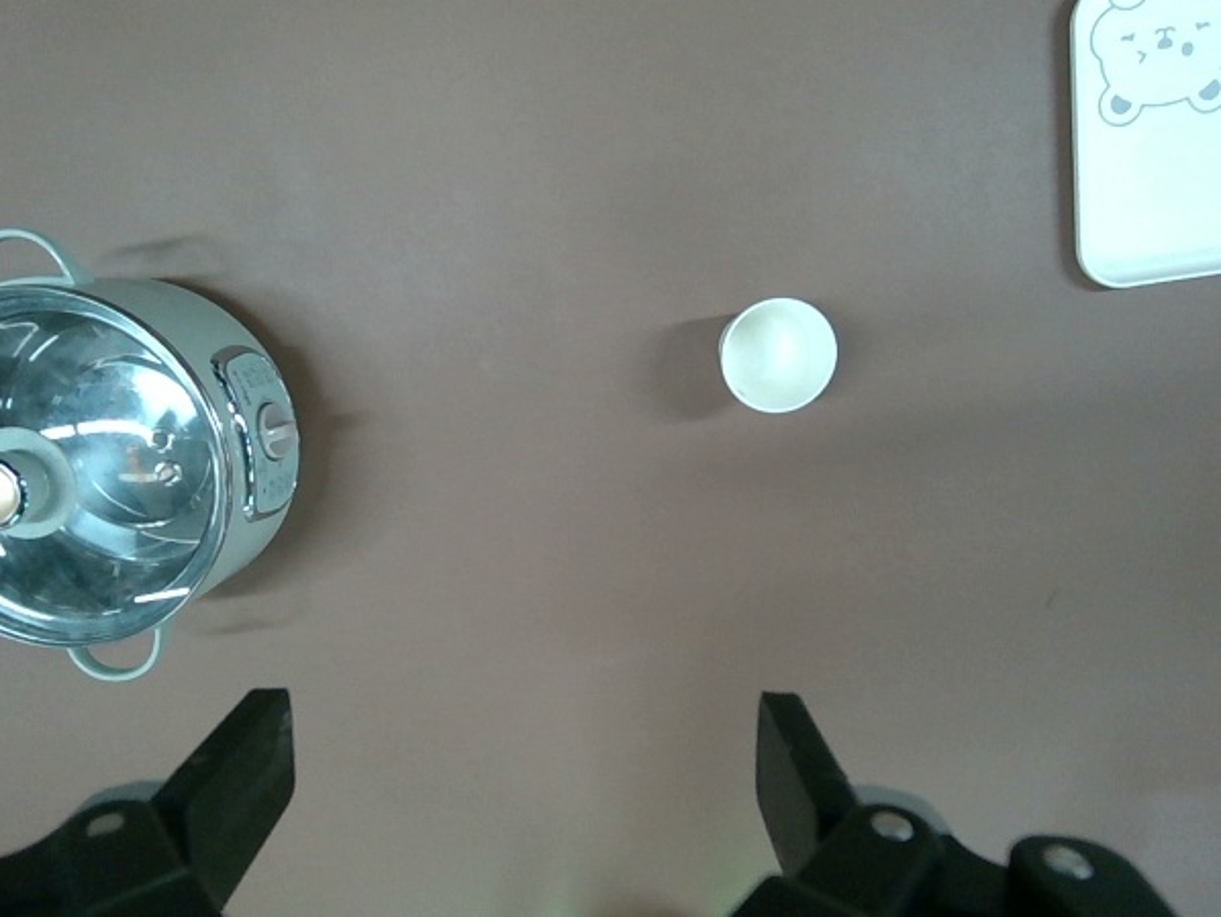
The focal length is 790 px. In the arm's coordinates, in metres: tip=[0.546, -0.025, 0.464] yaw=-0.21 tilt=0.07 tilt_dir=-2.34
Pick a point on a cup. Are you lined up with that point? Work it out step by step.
Cup: pixel (778, 350)
Spot straight below the gripper: (583, 427)
Gap right in the picture ≈ 0.141 m
Gap up in the picture ≈ 0.061 m
Picture right, in the arm's axes = (cos(yaw), sin(yaw)) = (cos(-0.21), sin(-0.21)) = (0.978, -0.208)
Picture up, in the arm's axes = (-sin(yaw), cos(yaw)) = (0.208, 0.978)
Move = gap right × picture right + gap up × picture up = 0.141 × (0.978, -0.208) + 0.061 × (0.208, 0.978) = (0.151, 0.030) m
New position = tip + move = (0.546, -0.025) + (0.151, 0.030) = (0.697, 0.005) m
Length of the move = √(0.151² + 0.030²) = 0.154 m
Lined up (within 0.02 m)? 0.154 ≥ 0.02, so no
